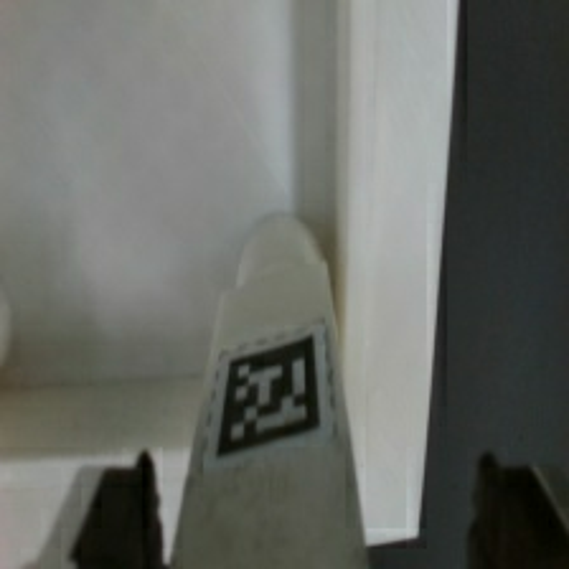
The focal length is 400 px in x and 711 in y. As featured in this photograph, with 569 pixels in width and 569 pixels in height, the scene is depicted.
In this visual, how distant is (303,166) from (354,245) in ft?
0.097

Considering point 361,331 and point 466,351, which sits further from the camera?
point 466,351

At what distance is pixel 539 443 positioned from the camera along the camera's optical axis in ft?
0.557

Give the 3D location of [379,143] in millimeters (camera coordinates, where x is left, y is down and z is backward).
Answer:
(-25, -21, -109)

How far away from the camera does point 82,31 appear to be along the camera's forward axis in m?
0.124

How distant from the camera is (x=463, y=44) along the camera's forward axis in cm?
13.2

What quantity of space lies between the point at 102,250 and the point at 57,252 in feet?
0.052

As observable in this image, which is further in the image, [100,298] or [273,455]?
[100,298]

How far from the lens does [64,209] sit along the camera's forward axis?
0.448 feet

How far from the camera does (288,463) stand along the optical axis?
0.251 ft

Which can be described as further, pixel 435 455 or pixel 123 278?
pixel 435 455

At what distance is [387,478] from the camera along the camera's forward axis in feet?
0.442

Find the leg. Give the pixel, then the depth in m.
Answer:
(267, 407), 0.086 m

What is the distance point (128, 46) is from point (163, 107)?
0.014 m

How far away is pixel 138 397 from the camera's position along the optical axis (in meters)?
0.147

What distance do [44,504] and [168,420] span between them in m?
0.042

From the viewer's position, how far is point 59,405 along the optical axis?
0.145 meters

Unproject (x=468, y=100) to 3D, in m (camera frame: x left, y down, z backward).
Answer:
(-0.061, -0.034, -0.136)
